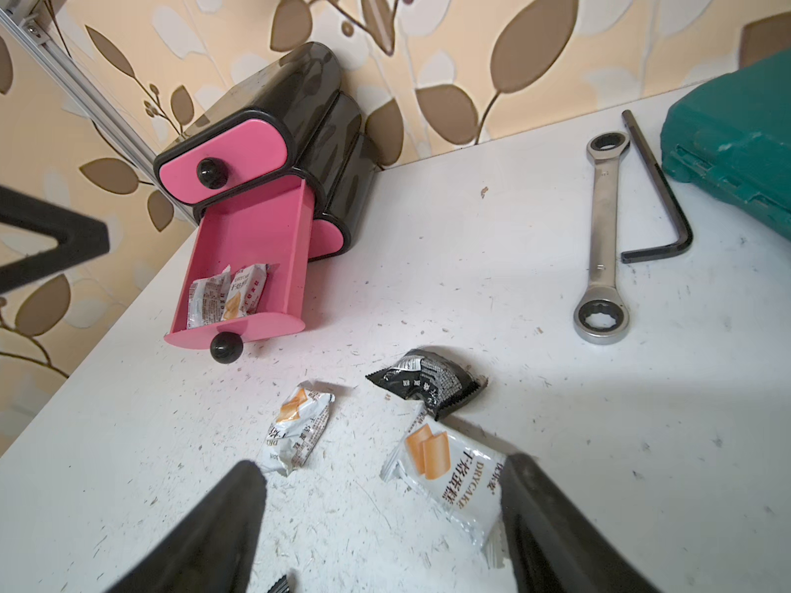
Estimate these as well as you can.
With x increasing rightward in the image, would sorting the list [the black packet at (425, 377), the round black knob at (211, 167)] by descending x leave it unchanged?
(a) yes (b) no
a
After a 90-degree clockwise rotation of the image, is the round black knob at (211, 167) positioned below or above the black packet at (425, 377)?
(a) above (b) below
a
